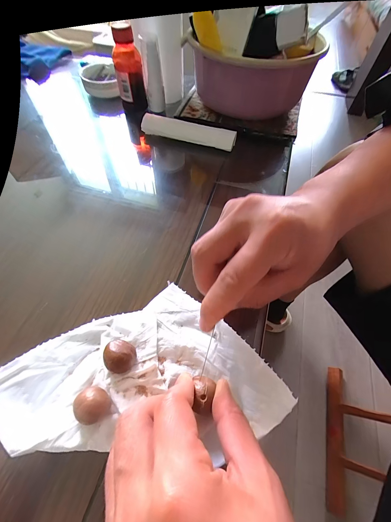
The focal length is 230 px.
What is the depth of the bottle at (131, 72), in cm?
37.1
